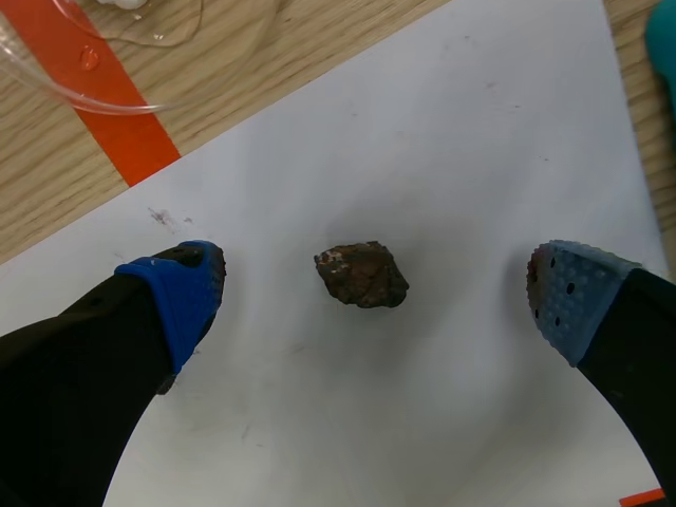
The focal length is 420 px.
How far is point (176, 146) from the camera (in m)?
0.12
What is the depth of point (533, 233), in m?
0.13
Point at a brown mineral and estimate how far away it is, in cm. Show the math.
Location: (360, 274)
Edges: (324, 282), (399, 272)
Span in pixels = sqrt((399 - 324)**2 + (282 - 272)**2) = 76 px
True span ~ 2.2 cm
Depth = focal length * true span / span in pixels = 420 * 2.2 / 76 = 12.2 cm
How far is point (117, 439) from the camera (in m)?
0.08
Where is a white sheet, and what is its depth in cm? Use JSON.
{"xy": [470, 142], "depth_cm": 11.7}
